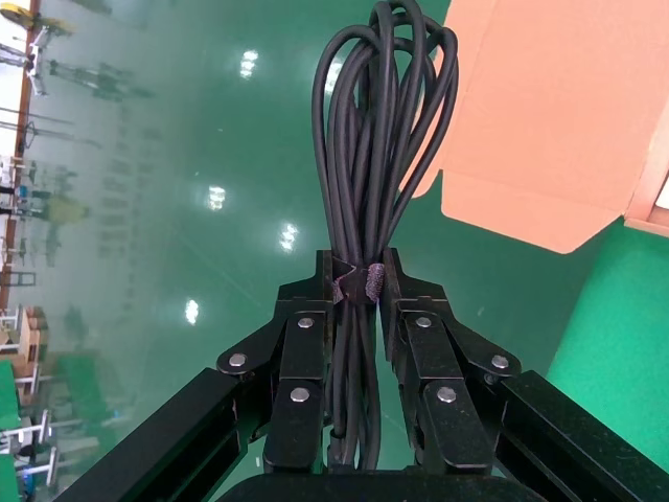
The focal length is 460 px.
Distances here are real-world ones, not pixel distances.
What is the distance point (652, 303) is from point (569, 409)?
13.81 inches

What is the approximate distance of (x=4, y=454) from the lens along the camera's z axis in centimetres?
328.2

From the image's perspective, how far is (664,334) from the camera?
1.200ft

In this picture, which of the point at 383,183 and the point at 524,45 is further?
the point at 524,45

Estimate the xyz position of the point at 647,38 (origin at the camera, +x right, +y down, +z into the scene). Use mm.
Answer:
(260, -177, 378)

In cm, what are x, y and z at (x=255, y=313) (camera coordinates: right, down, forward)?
(-13.8, 10.9, 79.7)

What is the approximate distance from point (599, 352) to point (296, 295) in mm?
365

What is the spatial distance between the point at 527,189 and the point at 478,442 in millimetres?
409

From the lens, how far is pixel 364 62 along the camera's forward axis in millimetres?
146

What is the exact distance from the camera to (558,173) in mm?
425

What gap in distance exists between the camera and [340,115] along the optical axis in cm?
14.7

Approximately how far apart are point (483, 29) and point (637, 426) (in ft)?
1.331

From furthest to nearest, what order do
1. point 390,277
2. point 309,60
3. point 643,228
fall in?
point 309,60 → point 643,228 → point 390,277

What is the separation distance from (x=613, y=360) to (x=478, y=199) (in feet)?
0.648

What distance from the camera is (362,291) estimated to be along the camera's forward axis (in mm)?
154

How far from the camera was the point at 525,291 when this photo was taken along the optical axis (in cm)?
44.7

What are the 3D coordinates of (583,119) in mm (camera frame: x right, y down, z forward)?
(225, -118, 410)

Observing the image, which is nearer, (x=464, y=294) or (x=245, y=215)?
(x=464, y=294)

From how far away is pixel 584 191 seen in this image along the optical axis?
0.408 metres

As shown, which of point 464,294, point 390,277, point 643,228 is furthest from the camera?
point 464,294

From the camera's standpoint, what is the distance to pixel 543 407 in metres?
0.094

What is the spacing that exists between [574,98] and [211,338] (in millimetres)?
757
